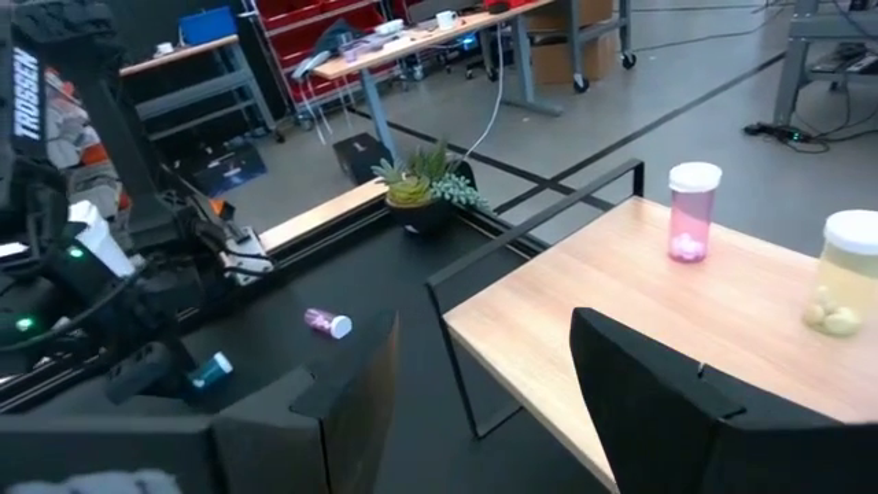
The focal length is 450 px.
Aligning the TCP with the white cap located at (696, 176) requires a shift to the right.
Along the camera's viewing axis, the white cap located at (696, 176) is 0.26 m out.
